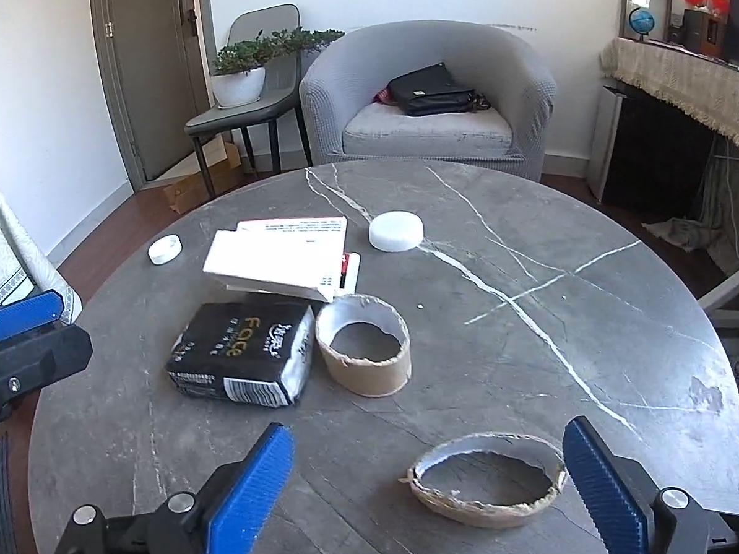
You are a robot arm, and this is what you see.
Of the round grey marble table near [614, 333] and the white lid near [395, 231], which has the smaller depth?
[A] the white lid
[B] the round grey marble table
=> [B] the round grey marble table
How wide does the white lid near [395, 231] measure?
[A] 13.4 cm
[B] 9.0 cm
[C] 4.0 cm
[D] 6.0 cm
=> [C] 4.0 cm
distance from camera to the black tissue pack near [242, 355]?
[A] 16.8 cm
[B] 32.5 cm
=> [A] 16.8 cm
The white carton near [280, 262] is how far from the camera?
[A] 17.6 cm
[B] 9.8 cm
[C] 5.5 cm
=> [A] 17.6 cm
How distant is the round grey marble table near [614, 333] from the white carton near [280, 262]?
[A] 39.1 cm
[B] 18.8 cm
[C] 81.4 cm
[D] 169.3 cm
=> [B] 18.8 cm
